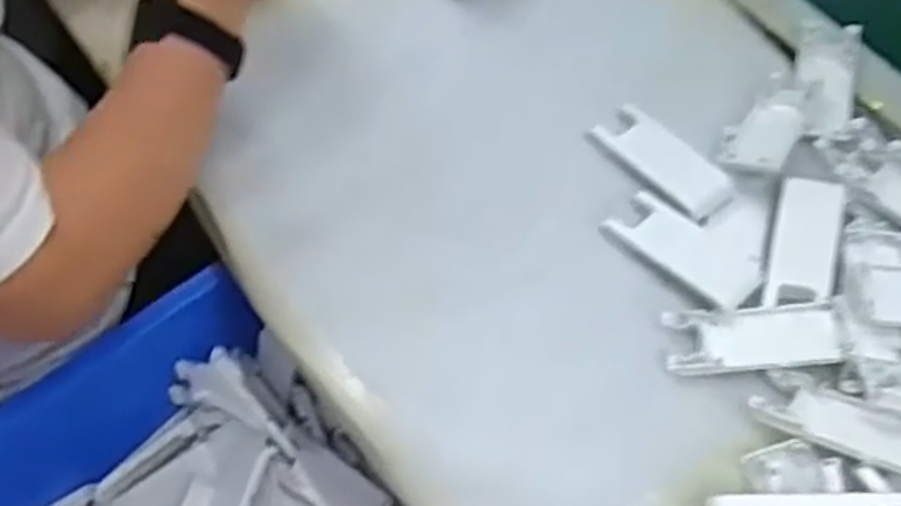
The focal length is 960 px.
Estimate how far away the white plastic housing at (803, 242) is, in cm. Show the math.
Edges: (813, 179), (795, 303)
Real size ≈ 7.7 cm
Apparent size = sqrt((813 - 795)^2 + (303 - 179)^2) = 125 px
Depth = focal length * real size / apparent size = 960 * 7.7 / 125 = 59.1 cm
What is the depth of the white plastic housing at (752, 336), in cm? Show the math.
Edges: (665, 357), (842, 344)
Real size ≈ 10.5 cm
Apparent size = sqrt((842 - 665)^2 + (357 - 344)^2) = 177 px
Depth = focal length * real size / apparent size = 960 * 10.5 / 177 = 56.9 cm
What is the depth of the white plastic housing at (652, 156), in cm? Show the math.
Edges: (597, 125), (714, 215)
Real size ≈ 9.9 cm
Apparent size = sqrt((714 - 597)^2 + (215 - 125)^2) = 148 px
Depth = focal length * real size / apparent size = 960 * 9.9 / 148 = 64.2 cm
